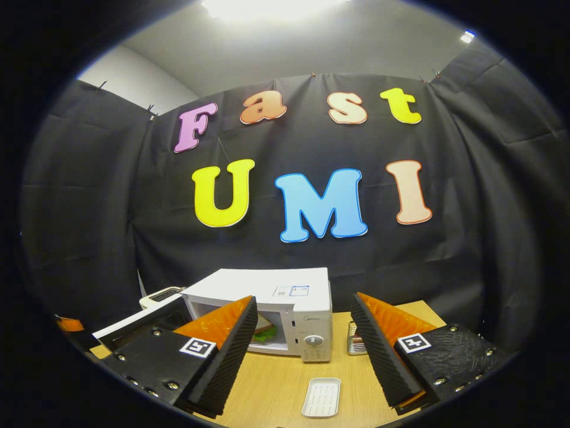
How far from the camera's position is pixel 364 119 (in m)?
0.67

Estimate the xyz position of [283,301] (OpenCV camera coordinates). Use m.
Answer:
(-0.006, 0.210, 0.366)

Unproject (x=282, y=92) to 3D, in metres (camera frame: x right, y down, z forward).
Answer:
(-0.025, -0.675, 0.750)

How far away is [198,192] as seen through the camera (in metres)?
0.76

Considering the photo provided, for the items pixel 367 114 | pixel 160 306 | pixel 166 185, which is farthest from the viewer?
pixel 166 185

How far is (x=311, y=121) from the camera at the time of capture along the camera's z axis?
0.71m

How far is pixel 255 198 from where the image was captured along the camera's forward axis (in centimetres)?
71.9

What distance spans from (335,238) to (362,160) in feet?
1.17

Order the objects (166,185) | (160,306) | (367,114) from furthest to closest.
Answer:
1. (166,185)
2. (367,114)
3. (160,306)

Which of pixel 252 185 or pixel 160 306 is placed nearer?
pixel 160 306

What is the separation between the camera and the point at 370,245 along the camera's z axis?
2.039 ft

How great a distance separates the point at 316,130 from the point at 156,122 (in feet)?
3.33

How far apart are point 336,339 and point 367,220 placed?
474 millimetres

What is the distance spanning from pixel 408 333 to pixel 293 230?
61.4 cm

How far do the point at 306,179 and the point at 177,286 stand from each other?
2.671 ft

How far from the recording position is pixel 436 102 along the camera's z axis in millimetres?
583

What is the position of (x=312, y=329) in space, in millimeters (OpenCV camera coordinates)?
(52, 278, 332)

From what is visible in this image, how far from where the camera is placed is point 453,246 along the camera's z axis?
52.2 cm

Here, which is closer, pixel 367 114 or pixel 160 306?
pixel 160 306

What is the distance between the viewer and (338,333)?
1.535 ft

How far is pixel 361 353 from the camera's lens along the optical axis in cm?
33.7

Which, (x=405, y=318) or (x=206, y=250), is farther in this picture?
(x=206, y=250)

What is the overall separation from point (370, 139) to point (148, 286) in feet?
4.32
